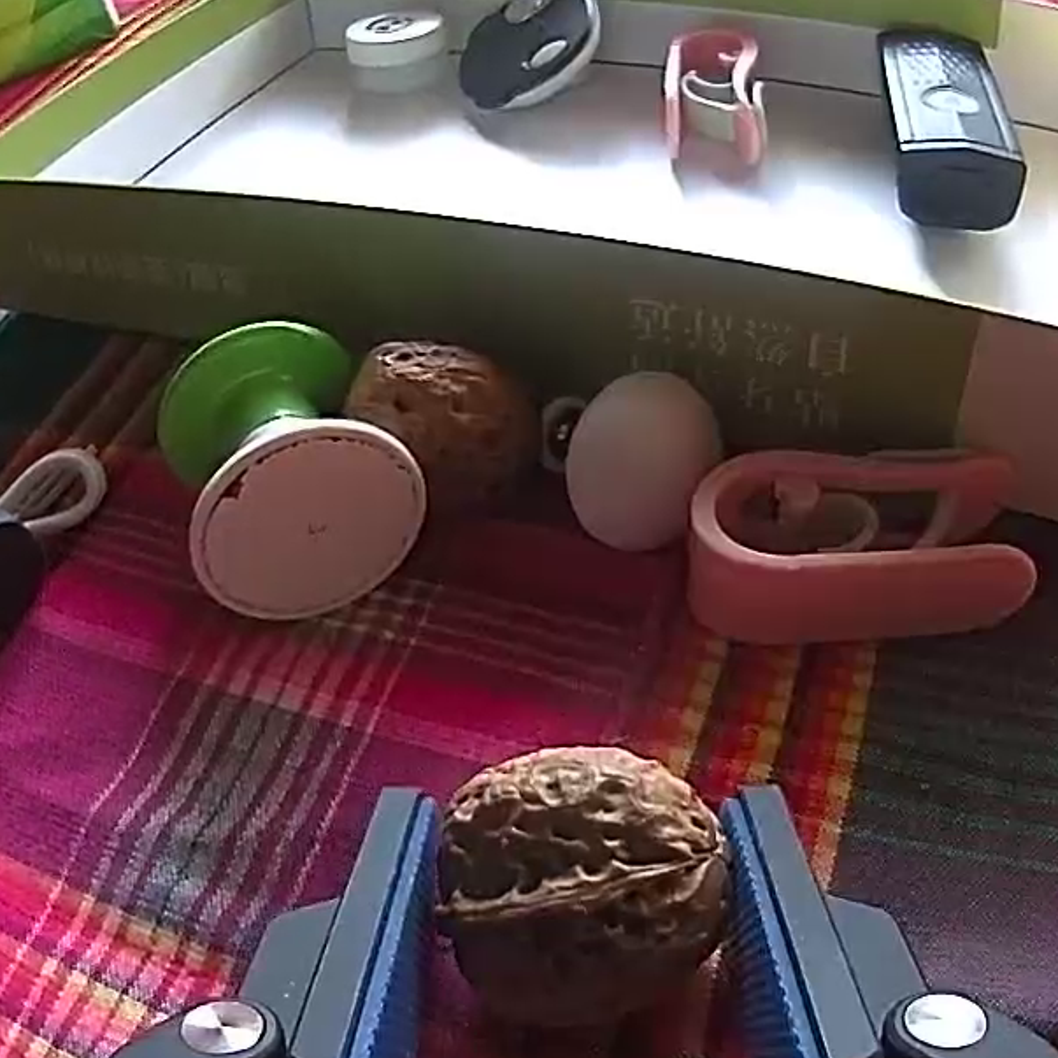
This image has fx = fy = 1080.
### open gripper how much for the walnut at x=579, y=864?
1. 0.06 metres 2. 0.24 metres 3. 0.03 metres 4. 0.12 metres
3. 0.03 metres

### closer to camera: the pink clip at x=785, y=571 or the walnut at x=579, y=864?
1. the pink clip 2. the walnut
2. the walnut

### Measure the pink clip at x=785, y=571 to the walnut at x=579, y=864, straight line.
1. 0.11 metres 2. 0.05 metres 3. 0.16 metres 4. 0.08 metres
2. 0.05 metres

